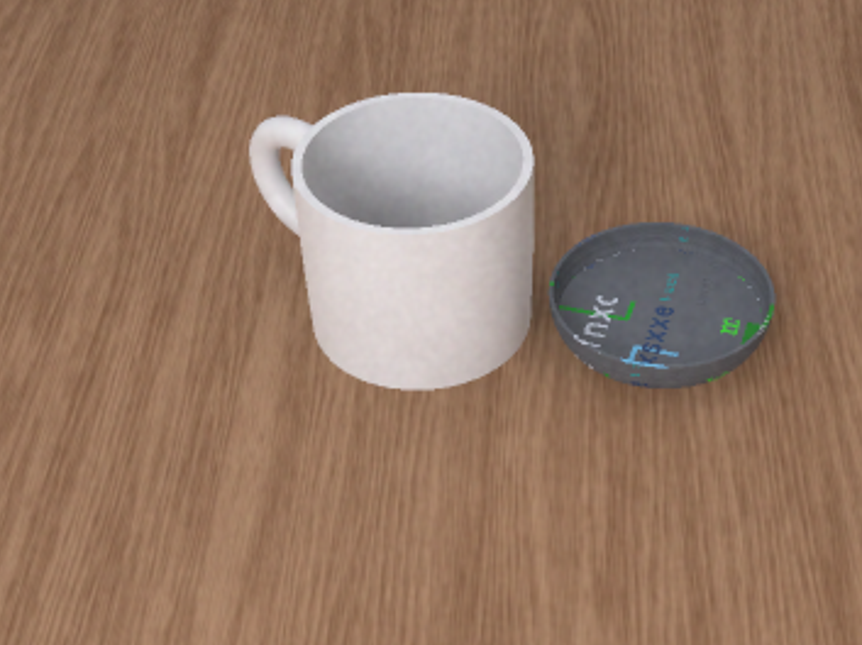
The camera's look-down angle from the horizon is 41°.
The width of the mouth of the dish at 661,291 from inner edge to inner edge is 3 inches.
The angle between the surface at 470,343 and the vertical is 1°.
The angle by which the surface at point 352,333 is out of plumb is 1°.
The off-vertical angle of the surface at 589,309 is 90°.
